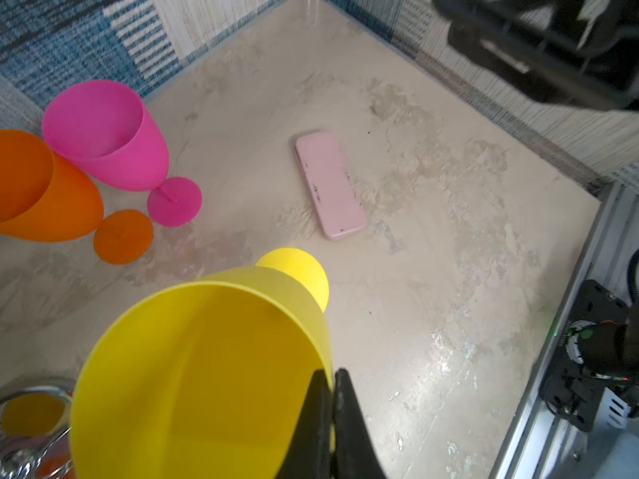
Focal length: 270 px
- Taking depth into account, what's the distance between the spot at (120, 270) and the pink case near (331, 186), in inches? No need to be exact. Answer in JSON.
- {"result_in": 12}
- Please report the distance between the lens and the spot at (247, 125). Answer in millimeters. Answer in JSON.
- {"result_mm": 450}
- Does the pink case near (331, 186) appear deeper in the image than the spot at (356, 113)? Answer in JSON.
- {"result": false}
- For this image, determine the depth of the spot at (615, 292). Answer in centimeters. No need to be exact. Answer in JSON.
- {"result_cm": 41}
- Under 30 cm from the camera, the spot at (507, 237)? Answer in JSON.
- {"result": false}
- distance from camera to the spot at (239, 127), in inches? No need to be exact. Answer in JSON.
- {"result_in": 18}
